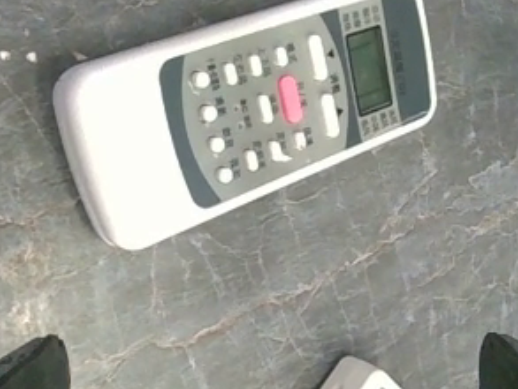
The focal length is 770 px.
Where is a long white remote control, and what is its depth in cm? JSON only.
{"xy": [214, 114], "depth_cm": 22.3}
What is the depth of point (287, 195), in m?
0.266
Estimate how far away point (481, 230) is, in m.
0.330
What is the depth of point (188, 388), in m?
0.258
